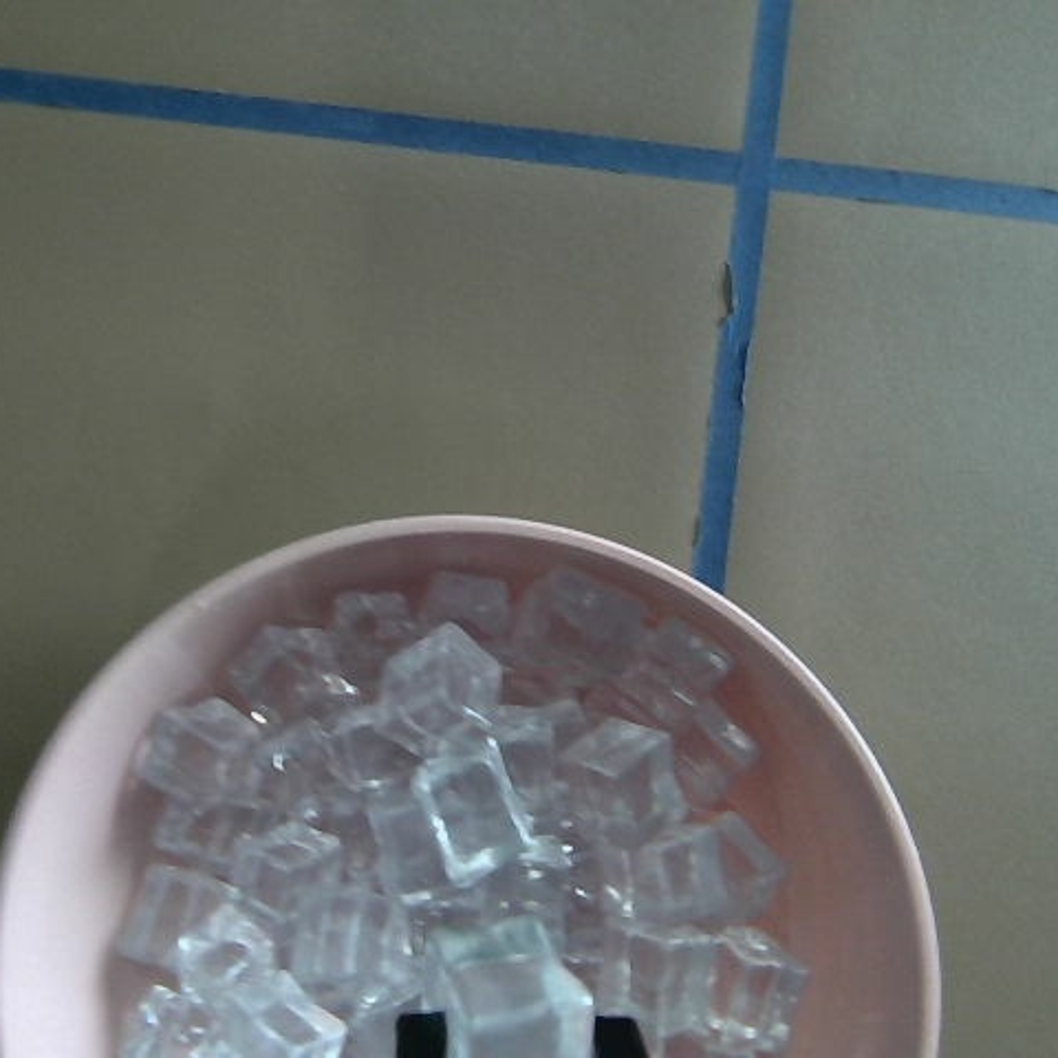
estimated width of the ice at 195,743 (mm) = 24
camera depth of the ice at 195,743 (mm) = 256
the round pink bowl z distance from camera (mm) = 237
